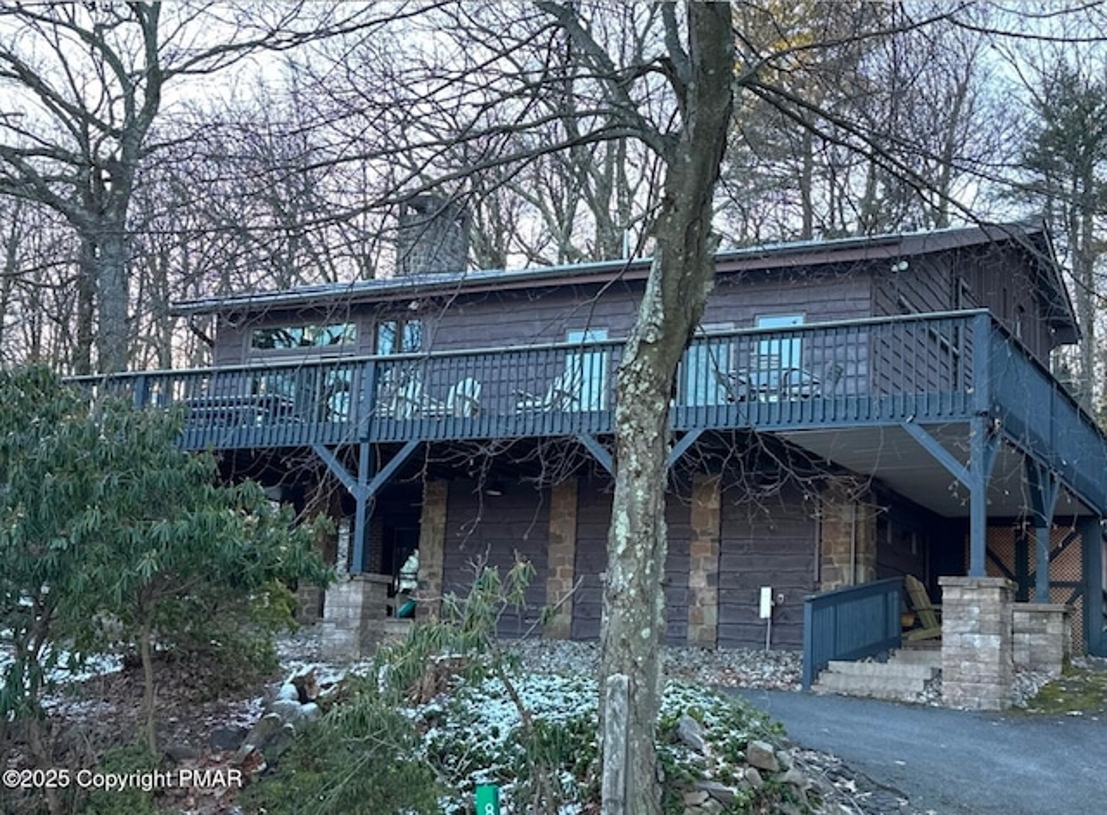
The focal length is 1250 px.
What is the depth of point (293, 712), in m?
9.648
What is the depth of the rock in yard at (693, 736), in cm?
860.2
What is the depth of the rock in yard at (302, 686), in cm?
1035.5
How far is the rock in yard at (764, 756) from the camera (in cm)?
850.0
